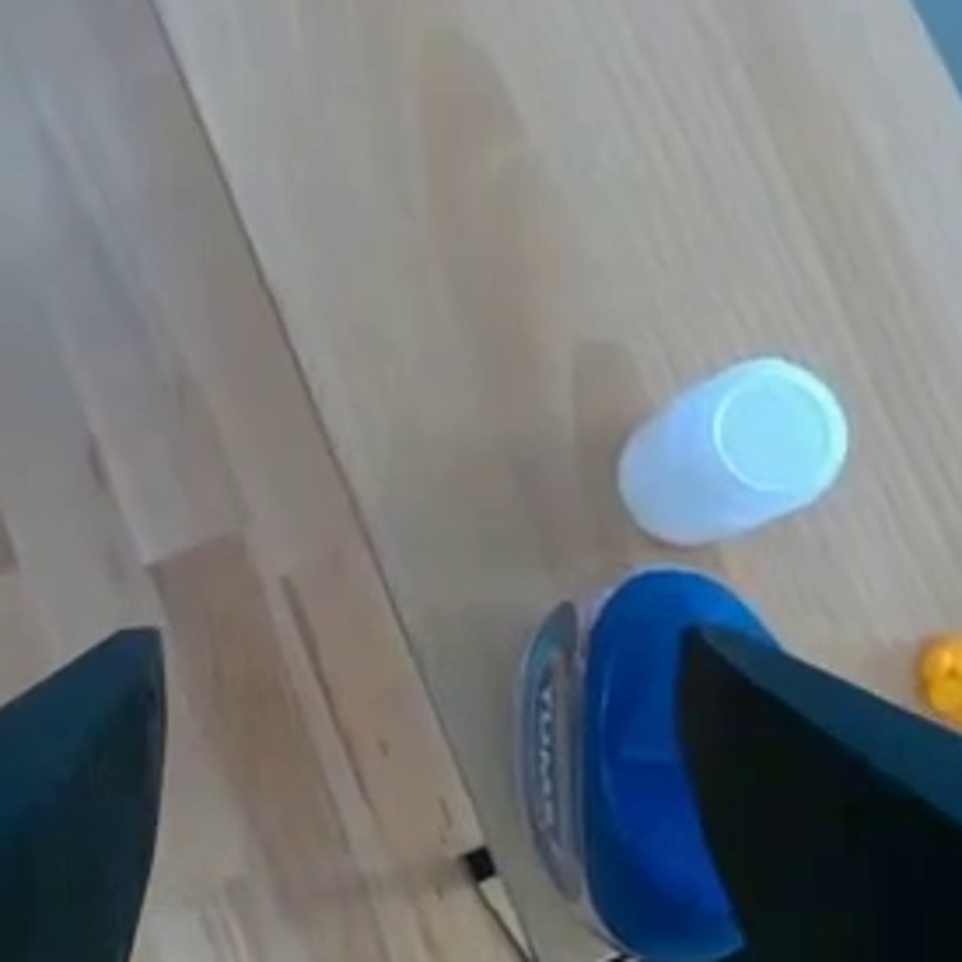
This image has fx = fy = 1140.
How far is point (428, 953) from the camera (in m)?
0.411
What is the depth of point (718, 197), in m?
0.302
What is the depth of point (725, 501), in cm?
24.0
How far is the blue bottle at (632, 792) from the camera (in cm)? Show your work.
Real size ≈ 6.8 cm
Edge pixels: (616, 949), (655, 569)
Size in pixels = √((655 − 616)² + (949 − 569)²) = 382 px
Distance = focal length × real size / size in pixels = 1140 × 6.8 / 382 = 20.3 cm
